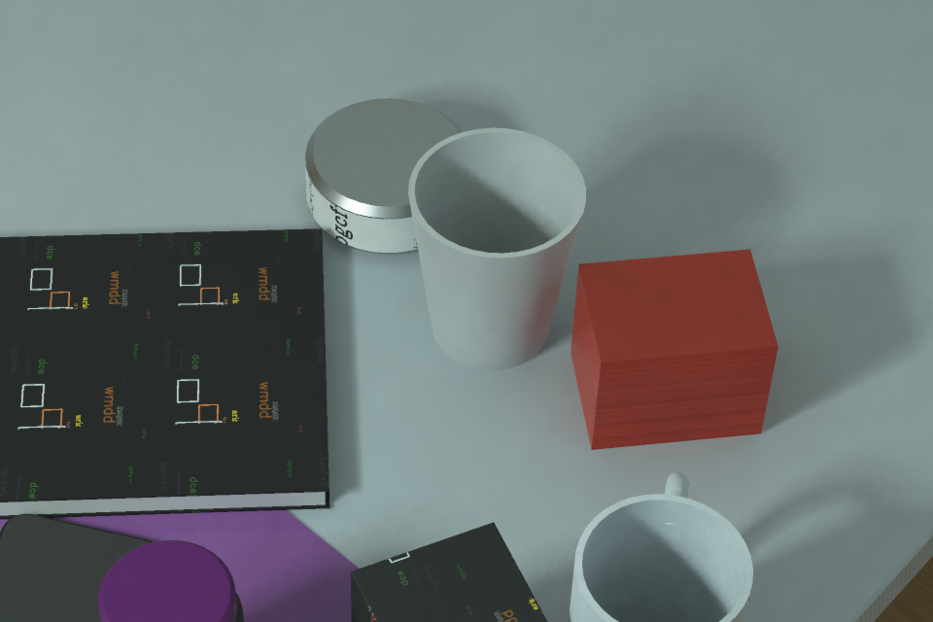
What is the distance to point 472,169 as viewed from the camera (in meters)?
1.151

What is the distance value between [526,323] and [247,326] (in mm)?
137

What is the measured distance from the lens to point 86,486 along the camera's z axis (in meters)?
1.097

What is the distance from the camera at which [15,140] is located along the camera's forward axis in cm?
126.1

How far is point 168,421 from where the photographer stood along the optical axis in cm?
112.3

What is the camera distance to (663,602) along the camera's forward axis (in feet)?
3.445

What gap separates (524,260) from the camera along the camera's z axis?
1091mm

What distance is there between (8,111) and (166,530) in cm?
29.2

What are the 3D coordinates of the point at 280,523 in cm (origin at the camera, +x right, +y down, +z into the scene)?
(-8.6, 9.8, 110.4)

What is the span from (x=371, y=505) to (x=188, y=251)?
0.173 m

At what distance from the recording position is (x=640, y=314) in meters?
1.107

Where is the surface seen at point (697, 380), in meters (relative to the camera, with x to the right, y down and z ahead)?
(0.107, 0.032, 1.108)

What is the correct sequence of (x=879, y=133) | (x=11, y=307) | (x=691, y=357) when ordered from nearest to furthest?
1. (x=691, y=357)
2. (x=11, y=307)
3. (x=879, y=133)

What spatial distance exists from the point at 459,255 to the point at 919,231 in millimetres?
279

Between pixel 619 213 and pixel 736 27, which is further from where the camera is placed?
pixel 736 27

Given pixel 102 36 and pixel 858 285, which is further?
pixel 102 36

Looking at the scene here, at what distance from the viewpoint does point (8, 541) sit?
1.084 m
